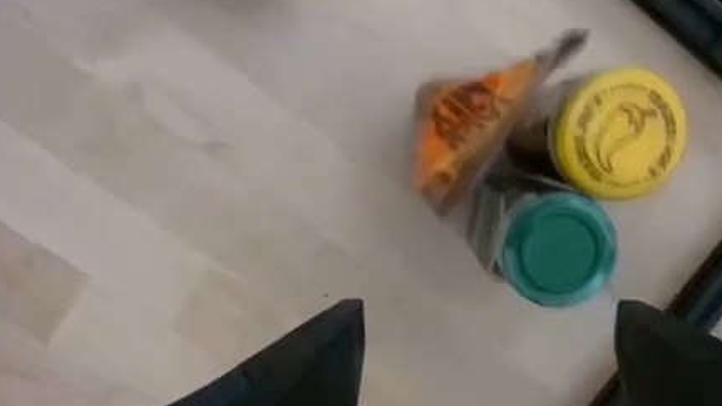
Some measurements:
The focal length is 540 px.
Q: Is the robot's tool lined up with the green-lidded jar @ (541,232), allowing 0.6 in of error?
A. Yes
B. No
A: B. No
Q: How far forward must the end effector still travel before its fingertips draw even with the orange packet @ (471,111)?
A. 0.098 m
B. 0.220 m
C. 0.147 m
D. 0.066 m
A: C. 0.147 m
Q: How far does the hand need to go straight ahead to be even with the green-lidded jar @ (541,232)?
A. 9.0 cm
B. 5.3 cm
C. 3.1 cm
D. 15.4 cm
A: A. 9.0 cm
